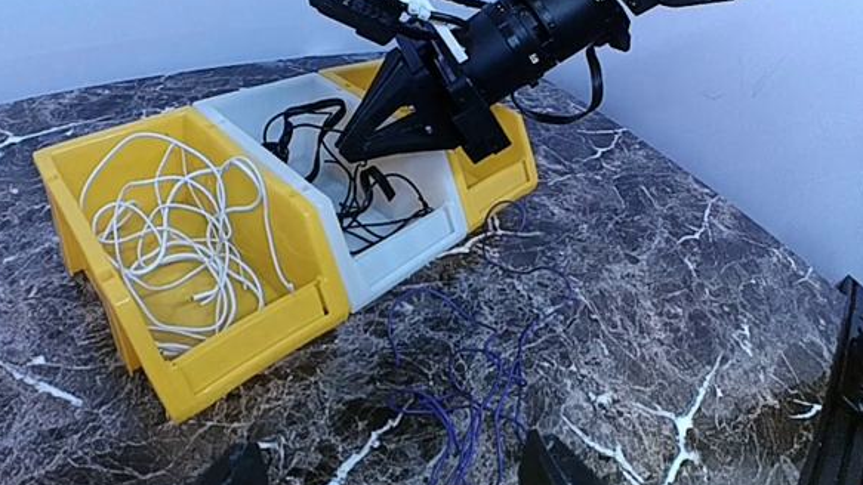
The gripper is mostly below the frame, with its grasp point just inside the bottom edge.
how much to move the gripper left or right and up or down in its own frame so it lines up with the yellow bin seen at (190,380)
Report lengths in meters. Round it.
Left 0.09 meters, down 0.08 meters
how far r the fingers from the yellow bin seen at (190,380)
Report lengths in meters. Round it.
Approximately 0.16 meters
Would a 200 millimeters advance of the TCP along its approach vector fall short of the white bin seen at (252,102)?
Yes
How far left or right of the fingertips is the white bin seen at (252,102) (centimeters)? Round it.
Left 10 centimeters
